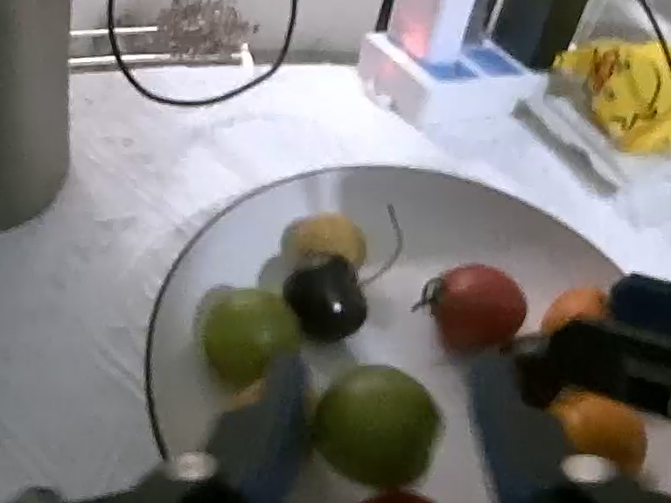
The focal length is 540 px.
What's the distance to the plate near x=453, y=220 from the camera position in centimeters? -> About 21.7 cm
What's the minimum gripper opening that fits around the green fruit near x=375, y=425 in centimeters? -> About 2.5 cm
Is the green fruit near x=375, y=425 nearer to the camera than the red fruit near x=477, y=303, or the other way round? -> The green fruit
